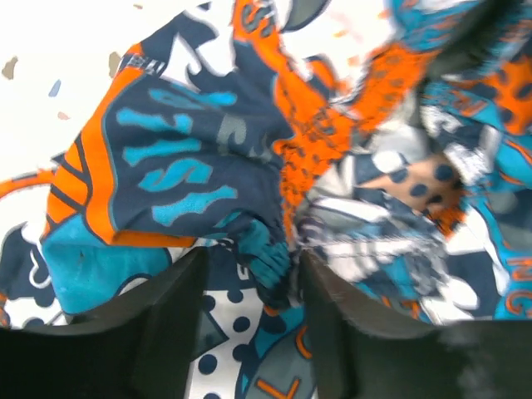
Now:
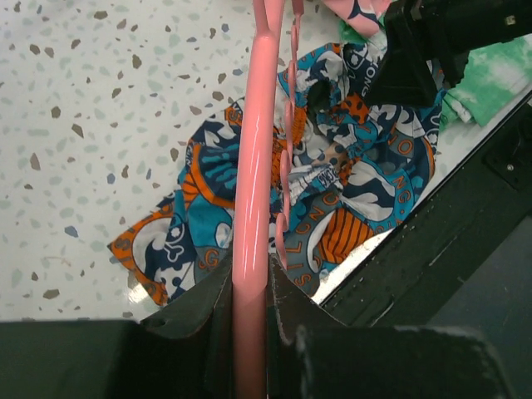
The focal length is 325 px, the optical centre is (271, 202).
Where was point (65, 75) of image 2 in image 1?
out of view
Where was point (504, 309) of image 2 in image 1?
out of view
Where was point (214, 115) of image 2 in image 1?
[207, 5]
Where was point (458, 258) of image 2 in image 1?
out of view
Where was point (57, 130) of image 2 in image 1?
out of view
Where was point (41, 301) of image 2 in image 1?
out of view
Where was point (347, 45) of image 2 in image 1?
out of view
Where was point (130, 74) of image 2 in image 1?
out of view
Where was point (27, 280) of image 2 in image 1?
out of view
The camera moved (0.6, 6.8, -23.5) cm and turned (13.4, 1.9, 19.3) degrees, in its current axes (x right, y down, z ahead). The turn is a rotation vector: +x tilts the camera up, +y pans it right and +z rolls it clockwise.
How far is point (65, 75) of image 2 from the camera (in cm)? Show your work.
Match in image 1: out of view, so can't triangulate
Depth by eye ≈ 48.7 cm
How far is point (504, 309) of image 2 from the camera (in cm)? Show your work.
Match in image 1: out of view, so can't triangulate
Depth by eye ≈ 44.2 cm
